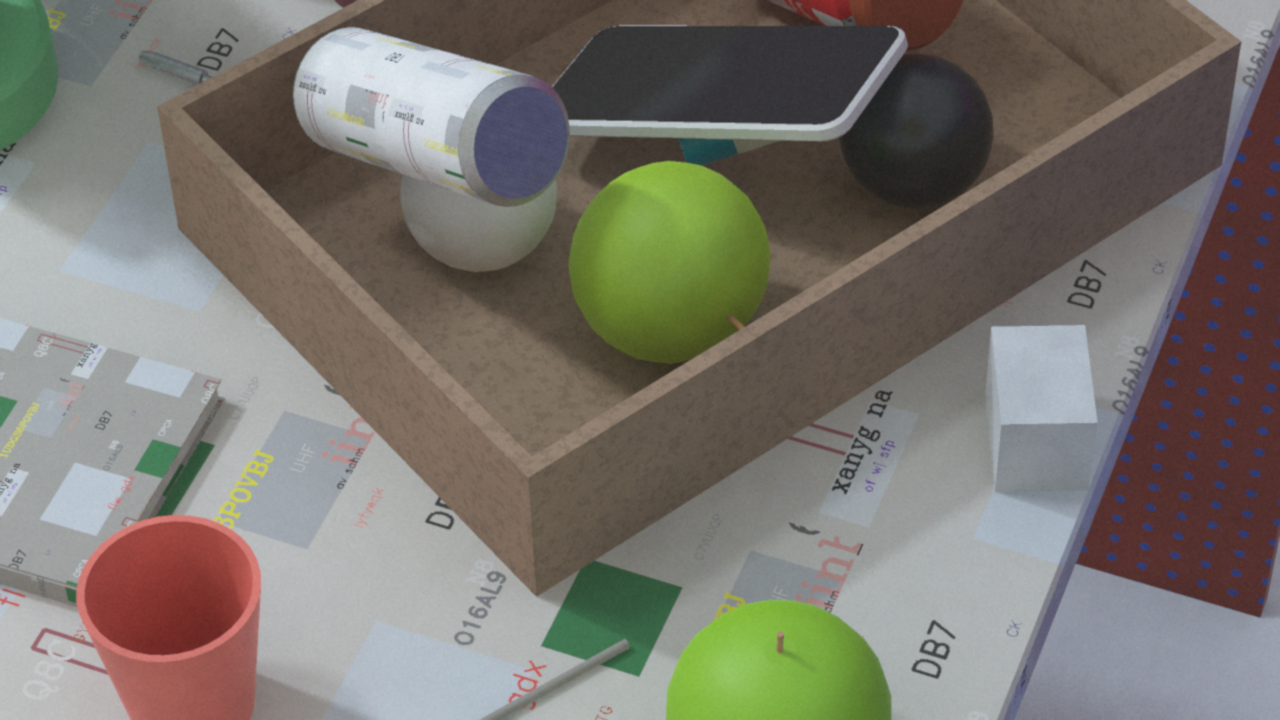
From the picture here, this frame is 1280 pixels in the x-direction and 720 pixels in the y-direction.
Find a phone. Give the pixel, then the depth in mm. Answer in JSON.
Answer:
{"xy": [727, 81], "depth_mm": 1446}

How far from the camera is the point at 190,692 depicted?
49.33 inches

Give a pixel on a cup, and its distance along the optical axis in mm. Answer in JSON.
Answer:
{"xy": [175, 611], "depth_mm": 1305}

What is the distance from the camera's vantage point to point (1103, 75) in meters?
1.521

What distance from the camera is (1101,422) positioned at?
4.583 ft

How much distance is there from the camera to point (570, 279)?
1.451 metres

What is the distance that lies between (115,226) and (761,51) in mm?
293

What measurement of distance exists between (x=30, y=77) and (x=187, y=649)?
1.029 feet

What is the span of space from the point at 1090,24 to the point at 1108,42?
0.48 inches

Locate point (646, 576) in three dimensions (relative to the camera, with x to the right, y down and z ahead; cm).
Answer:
(0.3, 8.6, 134.8)

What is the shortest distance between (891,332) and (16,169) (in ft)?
1.325

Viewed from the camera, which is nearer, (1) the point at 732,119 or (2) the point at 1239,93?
(1) the point at 732,119

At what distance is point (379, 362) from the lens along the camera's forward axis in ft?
4.450

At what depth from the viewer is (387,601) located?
134.2 cm

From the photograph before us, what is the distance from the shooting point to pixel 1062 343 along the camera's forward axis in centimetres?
136.9

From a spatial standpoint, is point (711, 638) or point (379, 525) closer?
point (711, 638)

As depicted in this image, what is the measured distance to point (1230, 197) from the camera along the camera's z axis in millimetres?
2117

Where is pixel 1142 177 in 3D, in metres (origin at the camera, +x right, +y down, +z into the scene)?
(0.216, -0.079, 1.454)
